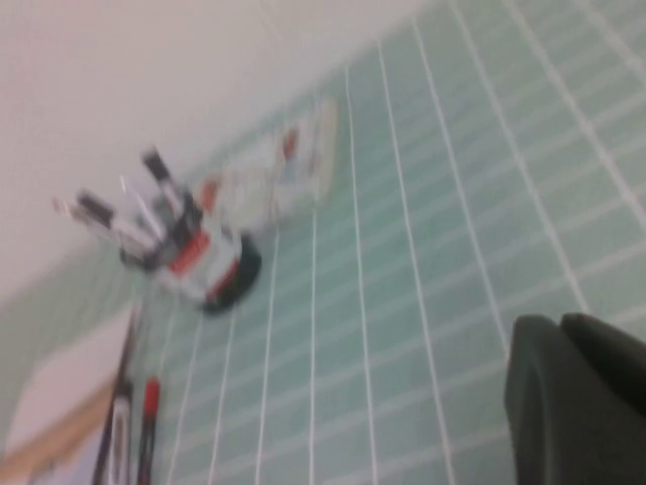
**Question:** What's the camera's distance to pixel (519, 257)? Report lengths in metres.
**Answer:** 0.394 metres

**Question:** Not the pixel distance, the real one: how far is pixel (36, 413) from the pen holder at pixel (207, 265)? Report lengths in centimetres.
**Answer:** 33.8 centimetres

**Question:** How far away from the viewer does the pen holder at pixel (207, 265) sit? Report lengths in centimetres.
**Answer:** 57.2 centimetres

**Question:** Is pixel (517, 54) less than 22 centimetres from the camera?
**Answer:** nope

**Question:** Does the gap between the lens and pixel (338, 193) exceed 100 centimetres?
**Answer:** nope

